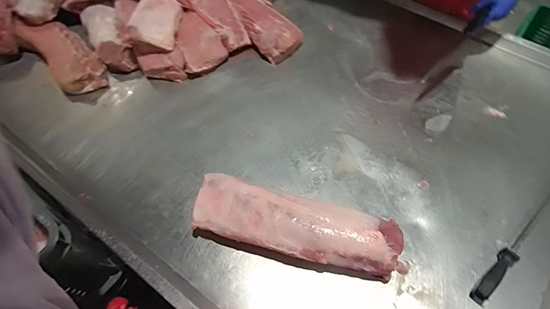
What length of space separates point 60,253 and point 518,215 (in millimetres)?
920

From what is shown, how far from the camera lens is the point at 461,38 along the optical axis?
35.94 inches

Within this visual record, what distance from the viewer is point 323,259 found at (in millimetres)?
655

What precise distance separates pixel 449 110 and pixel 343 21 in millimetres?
448

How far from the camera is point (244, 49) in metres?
1.040

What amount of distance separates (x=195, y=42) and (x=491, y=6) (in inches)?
32.12

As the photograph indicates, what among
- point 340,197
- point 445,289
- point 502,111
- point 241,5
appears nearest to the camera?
point 445,289

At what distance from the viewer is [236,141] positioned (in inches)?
34.62

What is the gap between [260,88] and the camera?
960 millimetres

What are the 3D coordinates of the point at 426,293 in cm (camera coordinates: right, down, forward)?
(30.9, 28.3, 66.3)

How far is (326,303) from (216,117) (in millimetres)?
541

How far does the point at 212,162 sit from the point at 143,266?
0.914 feet

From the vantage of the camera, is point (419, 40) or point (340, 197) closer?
point (340, 197)

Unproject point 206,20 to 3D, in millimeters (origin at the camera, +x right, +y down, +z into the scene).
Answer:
(-198, -389, 1019)

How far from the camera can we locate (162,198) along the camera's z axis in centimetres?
80.6

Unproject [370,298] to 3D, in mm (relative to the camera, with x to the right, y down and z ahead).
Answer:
(193, 290, 663)

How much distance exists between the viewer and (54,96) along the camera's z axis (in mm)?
961

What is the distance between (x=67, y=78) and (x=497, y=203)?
113.2cm

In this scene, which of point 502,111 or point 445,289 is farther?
point 502,111

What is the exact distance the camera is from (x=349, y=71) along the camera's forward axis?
0.978 metres

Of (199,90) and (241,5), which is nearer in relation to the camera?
(199,90)

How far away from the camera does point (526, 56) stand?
3.157 ft

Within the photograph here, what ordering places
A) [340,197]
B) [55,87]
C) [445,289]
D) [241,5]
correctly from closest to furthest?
[445,289] → [340,197] → [55,87] → [241,5]
